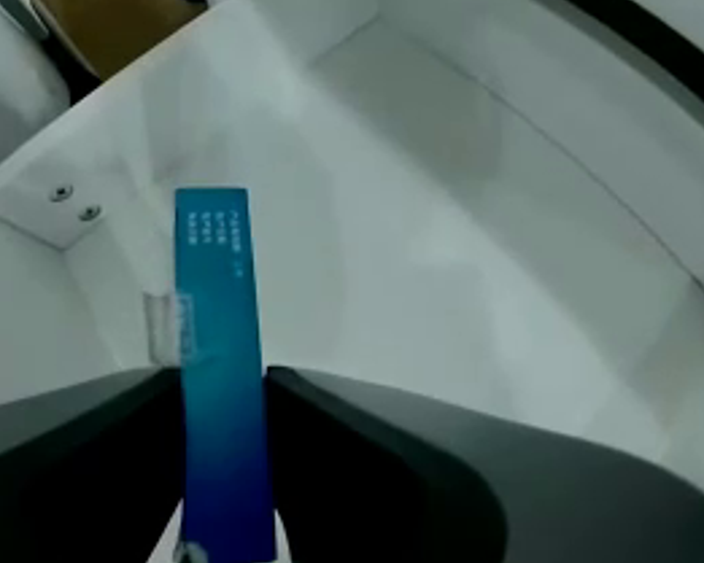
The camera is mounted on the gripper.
the point at (524,340) depth estimate:
22 centimeters
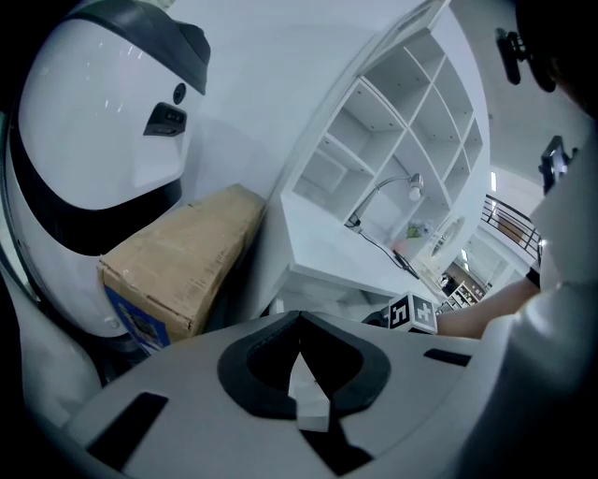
the point at (244,230) depth estimate:
34 centimeters
